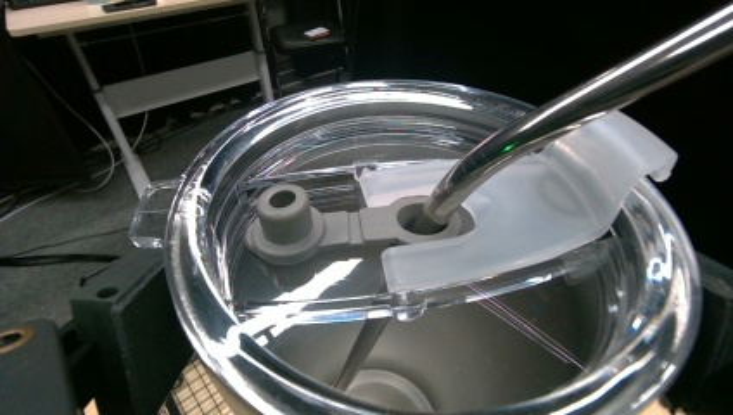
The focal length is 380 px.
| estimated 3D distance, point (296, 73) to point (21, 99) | 1.48 metres |
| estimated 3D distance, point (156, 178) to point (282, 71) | 1.08 metres |
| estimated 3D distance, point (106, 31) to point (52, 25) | 0.48 metres |
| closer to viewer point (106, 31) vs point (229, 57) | point (106, 31) |
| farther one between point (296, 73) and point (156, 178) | point (296, 73) |
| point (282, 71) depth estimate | 2.40 metres |
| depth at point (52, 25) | 1.12 metres |
